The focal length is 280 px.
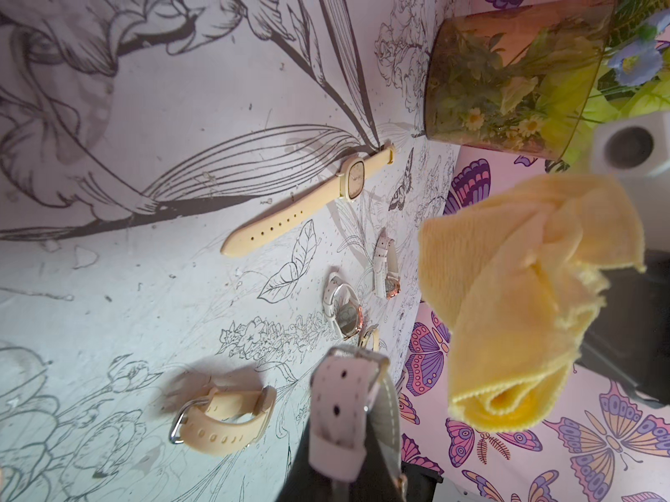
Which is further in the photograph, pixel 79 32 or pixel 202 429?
pixel 202 429

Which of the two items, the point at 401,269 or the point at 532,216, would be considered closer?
the point at 532,216

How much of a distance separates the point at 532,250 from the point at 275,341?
0.17 m

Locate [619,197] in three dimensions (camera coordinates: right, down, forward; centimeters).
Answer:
(11.9, -2.1, 11.5)

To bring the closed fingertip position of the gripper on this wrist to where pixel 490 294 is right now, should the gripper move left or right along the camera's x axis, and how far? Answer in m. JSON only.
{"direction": "right", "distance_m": 0.068}

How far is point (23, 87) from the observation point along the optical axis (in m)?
0.08

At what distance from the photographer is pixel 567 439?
61.2 centimetres

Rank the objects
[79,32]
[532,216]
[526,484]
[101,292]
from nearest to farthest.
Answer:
1. [79,32]
2. [101,292]
3. [532,216]
4. [526,484]

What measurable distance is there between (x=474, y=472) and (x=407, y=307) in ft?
1.55

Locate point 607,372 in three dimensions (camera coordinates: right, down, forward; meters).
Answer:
(0.141, 0.059, 0.144)

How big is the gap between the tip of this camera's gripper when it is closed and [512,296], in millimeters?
83

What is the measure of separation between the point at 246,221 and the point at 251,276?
3.3 cm

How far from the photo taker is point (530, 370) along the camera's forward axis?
4.11 inches

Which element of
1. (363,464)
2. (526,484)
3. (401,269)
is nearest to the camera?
(363,464)

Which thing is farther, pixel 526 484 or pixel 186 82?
pixel 526 484

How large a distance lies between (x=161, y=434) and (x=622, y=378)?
0.23m

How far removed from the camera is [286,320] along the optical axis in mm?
217

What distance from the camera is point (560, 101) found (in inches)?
11.82

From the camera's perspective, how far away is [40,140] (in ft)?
0.27

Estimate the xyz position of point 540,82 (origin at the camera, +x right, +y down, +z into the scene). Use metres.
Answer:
(0.230, -0.176, 0.306)

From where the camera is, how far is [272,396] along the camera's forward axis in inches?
7.43

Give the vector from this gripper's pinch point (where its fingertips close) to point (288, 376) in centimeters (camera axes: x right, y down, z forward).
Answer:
(-4.1, 5.0, 14.4)

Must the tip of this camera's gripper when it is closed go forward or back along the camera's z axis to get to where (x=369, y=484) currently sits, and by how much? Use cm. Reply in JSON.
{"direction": "back", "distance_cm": 3.7}

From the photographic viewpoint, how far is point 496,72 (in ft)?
1.05

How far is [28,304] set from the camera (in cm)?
9.0

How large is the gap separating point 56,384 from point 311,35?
19.3 cm
